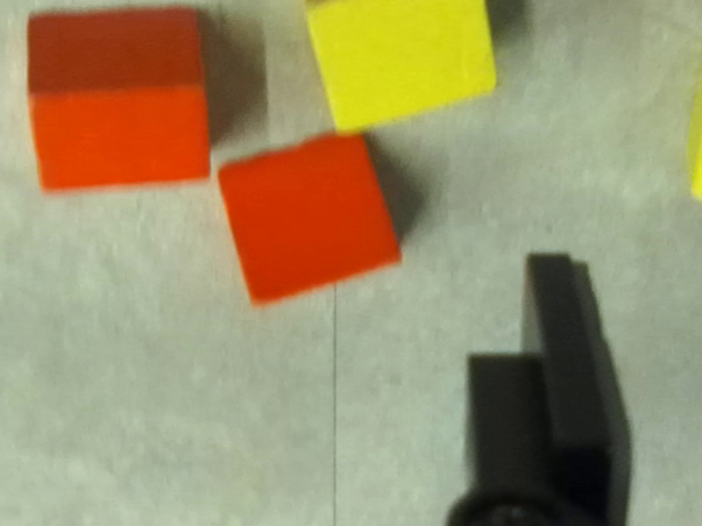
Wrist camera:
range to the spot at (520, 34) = 323 millimeters
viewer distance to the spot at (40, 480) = 375 millimeters
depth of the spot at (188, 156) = 292 millimeters
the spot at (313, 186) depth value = 321 millimeters
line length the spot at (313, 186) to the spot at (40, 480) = 130 millimeters
